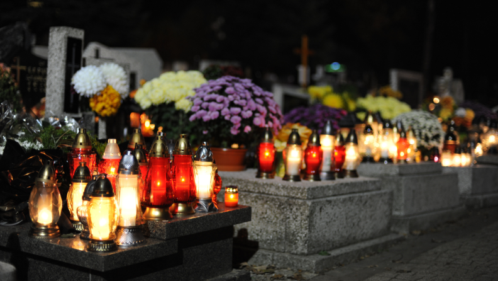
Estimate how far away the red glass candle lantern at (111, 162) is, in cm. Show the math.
Edges: (109, 138), (113, 192)
Physical size ≈ 39.6 cm
Apparent size = √((113 − 109)² + (192 − 138)²) = 54 px
Focal length ≈ 470 px
Depth = focal length × physical size ÷ apparent size = 470 × 39.6 ÷ 54 = 344.7 cm
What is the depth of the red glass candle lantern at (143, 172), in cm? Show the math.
Edges: (135, 145), (143, 200)
Physical size ≈ 38.7 cm
Apparent size = √((143 − 135)² + (200 − 145)²) = 56 px
Depth = focal length × physical size ÷ apparent size = 470 × 38.7 ÷ 56 = 324.8 cm
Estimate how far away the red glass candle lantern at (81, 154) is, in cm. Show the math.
Edges: (83, 128), (90, 175)
Physical size ≈ 36.6 cm
Apparent size = √((90 − 83)² + (175 − 128)²) = 48 px
Depth = focal length × physical size ÷ apparent size = 470 × 36.6 ÷ 48 = 358.4 cm
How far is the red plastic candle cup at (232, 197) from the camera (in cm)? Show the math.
Edges: (231, 185), (231, 206)
Physical size ≈ 18.1 cm
Apparent size = 206 − 185 = 21 px
Depth = focal length × physical size ÷ apparent size = 470 × 18.1 ÷ 21 = 405.1 cm
